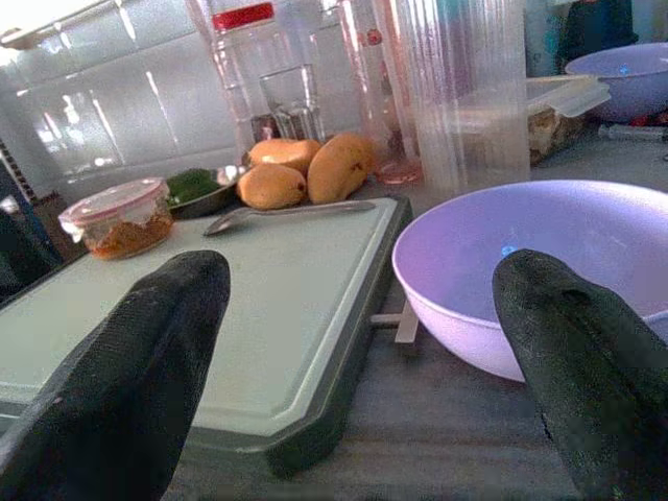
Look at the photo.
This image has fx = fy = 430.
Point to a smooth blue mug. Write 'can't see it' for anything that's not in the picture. can't see it
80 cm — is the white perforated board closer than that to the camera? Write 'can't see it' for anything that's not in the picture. can't see it
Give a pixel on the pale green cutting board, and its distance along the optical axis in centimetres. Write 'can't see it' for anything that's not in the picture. (273, 313), 27.0 cm
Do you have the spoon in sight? yep
